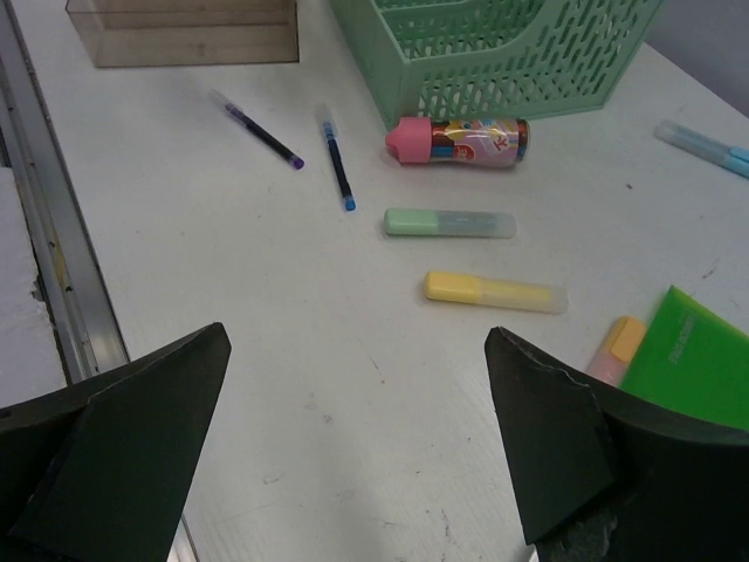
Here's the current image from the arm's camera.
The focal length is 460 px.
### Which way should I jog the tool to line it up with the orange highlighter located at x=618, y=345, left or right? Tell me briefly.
Going by the photo, right.

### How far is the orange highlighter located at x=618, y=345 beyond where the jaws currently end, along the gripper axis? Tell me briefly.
0.106 m along the approach axis.

